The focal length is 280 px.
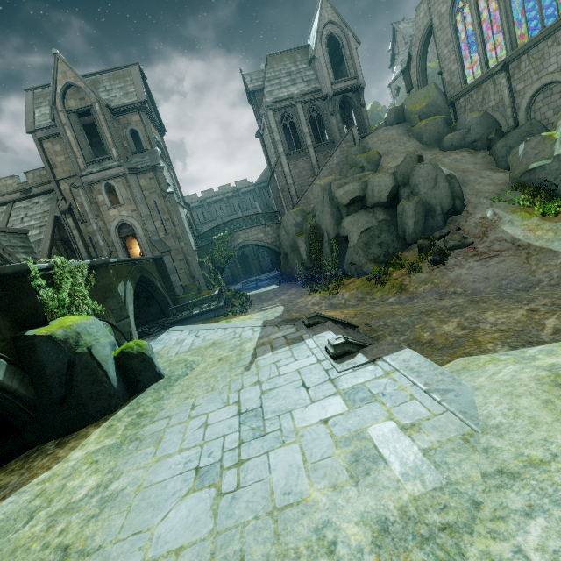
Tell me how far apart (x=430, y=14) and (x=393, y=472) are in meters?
36.2

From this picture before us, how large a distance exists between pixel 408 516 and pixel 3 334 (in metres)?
10.0

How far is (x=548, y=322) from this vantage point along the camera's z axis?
25.7 feet

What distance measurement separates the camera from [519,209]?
15445 millimetres

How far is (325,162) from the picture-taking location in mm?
29438

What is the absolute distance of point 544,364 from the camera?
191 inches

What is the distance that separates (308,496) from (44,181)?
109ft

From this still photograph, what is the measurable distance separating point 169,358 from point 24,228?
22.7m

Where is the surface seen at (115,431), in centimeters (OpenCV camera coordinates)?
(-414, 379, 704)

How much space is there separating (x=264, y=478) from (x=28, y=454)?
7.20m

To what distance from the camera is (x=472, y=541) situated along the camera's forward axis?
2820mm

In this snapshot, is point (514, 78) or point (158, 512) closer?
point (158, 512)

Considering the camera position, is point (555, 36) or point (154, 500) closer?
point (154, 500)

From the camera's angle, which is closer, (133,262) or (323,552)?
(323,552)

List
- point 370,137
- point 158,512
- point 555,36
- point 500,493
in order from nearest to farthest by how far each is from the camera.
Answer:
1. point 500,493
2. point 158,512
3. point 555,36
4. point 370,137

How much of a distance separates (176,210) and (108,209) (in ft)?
17.8

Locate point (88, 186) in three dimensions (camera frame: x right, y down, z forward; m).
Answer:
(-15.62, -7.68, 22.88)

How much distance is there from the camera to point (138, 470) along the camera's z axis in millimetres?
5453

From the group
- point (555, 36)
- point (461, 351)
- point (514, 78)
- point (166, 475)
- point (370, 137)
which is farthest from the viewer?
point (370, 137)

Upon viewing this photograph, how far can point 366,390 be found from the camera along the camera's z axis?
5707 millimetres

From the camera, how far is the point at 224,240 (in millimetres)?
28219

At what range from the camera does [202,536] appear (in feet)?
12.3

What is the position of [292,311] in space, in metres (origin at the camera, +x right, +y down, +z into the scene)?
(0.77, 2.02, 18.25)
